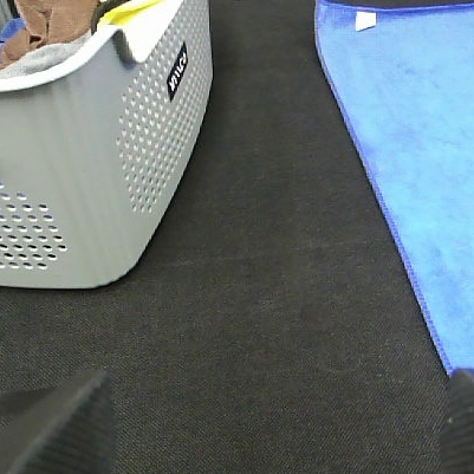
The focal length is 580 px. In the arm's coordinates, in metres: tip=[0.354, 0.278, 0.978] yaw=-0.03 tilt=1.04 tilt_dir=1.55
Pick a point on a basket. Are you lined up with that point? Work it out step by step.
Basket: pixel (44, 153)
Spot straight below the gripper: below the image
Offset right in the image: about -0.133 m
Offset up in the image: about 0.209 m
Image right, in the arm's axes = (cos(yaw), sin(yaw)) = (cos(-0.03), sin(-0.03)) = (1.000, -0.030)
Image up, in the arm's axes = (-sin(yaw), cos(yaw)) = (0.030, 1.000)
Move = offset right * image right + offset up * image up = -0.133 * (1.000, -0.030) + 0.209 * (0.030, 1.000) = (-0.127, 0.213) m
New position = tip + move = (0.354, 0.278) + (-0.127, 0.213) = (0.227, 0.491) m
Distance to move = sqrt((-0.127)^2 + 0.213^2) = 0.248 m
Lined up (within 0.02 m)? 0.248 >= 0.02, so no
